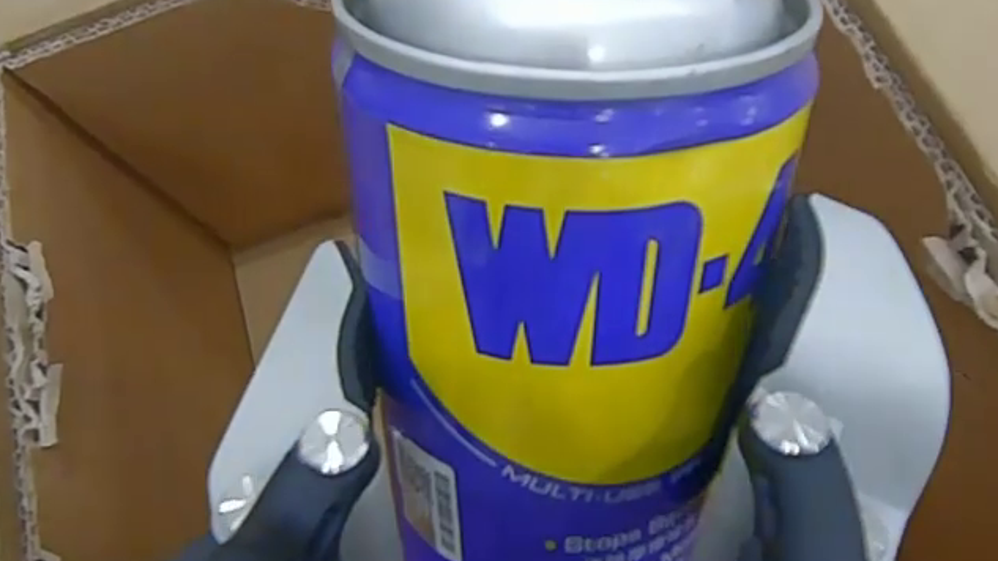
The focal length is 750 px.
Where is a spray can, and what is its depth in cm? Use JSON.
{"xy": [576, 71], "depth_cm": 7.8}
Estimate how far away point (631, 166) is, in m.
0.081
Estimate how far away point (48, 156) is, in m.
0.223
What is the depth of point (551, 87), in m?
0.078
